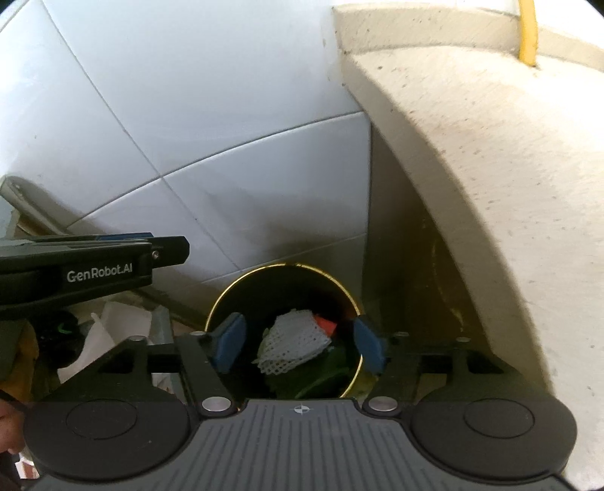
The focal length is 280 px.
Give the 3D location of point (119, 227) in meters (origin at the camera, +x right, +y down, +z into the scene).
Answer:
(-0.222, -0.038, 0.285)

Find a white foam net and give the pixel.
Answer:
(291, 340)

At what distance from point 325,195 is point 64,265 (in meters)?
0.30

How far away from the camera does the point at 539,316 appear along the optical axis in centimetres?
7.4

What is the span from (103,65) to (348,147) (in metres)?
0.25

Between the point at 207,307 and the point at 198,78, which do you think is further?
the point at 207,307

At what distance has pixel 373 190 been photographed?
1.102 feet

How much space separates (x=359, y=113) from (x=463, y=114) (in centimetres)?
13.8

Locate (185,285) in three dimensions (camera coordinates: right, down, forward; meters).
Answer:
(-0.198, 0.046, 0.445)

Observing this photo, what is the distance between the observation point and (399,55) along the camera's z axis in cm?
15.9

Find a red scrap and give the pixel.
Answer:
(325,325)

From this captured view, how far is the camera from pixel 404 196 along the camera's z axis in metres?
0.27

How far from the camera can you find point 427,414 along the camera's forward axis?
0.05 metres

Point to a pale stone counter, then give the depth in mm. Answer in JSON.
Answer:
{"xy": [472, 159], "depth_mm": 109}

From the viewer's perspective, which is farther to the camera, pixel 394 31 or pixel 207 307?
pixel 207 307

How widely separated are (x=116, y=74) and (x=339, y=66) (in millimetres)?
184

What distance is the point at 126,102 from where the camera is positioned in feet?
0.56

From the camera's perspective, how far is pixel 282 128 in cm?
24.4

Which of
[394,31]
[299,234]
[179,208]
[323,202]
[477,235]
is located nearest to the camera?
[477,235]

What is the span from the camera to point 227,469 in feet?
0.12
